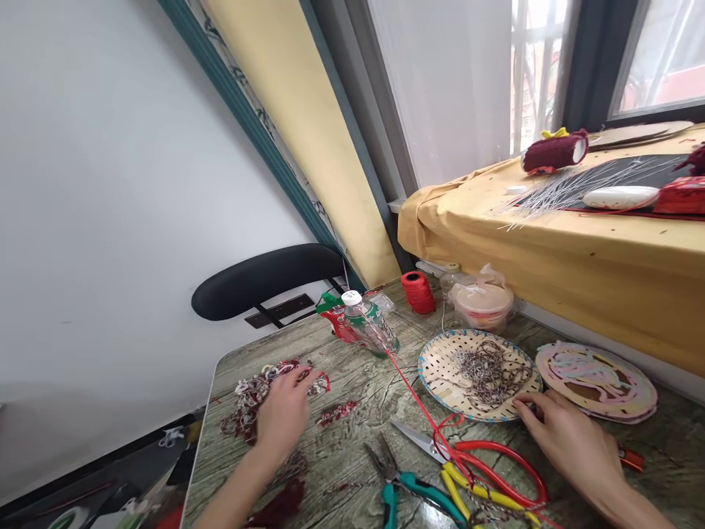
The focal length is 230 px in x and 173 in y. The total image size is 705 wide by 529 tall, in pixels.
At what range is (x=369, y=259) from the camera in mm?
663

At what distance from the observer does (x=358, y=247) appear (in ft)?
2.06

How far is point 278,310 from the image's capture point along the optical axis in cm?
102.7

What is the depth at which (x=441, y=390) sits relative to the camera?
37.0 centimetres

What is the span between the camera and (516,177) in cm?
45.0

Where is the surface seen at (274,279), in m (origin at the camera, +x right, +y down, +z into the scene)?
(-0.258, 0.066, 0.822)

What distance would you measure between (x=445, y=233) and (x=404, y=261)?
0.997 feet

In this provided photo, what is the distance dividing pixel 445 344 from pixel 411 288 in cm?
16.5

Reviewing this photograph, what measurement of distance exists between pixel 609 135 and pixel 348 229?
680mm

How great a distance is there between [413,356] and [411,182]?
489mm

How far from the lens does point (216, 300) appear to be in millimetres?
759

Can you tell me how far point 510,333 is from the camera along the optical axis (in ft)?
1.42

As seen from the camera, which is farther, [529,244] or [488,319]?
[488,319]

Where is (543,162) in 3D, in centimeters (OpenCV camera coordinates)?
(36.1, -25.6, 39.7)

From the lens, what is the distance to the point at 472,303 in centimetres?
36.1

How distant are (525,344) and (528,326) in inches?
2.16

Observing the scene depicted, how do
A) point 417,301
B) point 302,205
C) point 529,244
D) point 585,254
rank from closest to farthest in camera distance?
point 585,254 < point 529,244 < point 417,301 < point 302,205

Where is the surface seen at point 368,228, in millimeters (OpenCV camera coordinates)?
(43, -122, 598)

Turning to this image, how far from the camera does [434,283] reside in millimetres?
658

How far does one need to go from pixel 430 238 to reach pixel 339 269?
48.1 cm

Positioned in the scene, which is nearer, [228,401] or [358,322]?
[358,322]

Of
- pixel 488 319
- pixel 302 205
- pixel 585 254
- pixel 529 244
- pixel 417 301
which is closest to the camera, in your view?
pixel 585 254

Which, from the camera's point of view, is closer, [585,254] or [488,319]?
[585,254]
